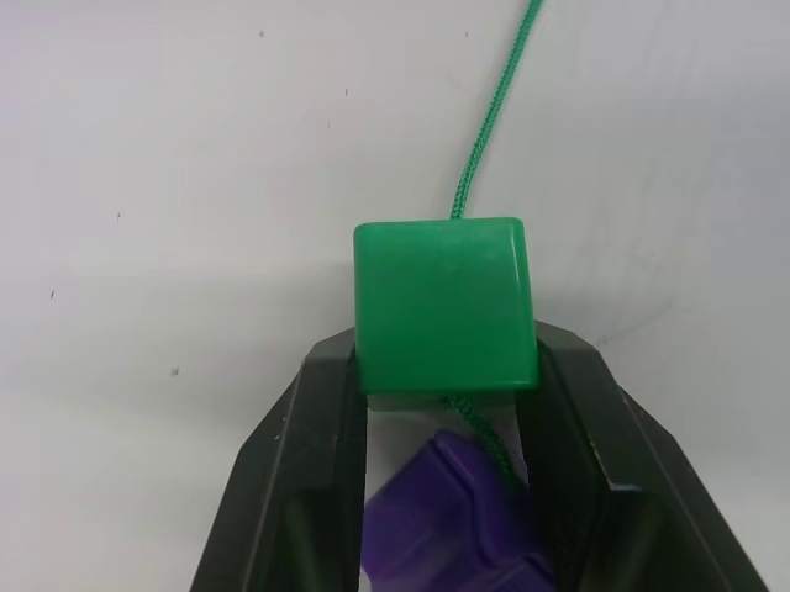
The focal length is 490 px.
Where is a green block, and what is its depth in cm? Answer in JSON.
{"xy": [446, 323], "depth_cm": 7.6}
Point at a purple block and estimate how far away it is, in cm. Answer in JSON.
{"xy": [446, 529], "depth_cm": 8.2}
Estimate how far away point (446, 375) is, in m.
0.074
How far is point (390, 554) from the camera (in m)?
0.086
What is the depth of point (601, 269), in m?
0.105
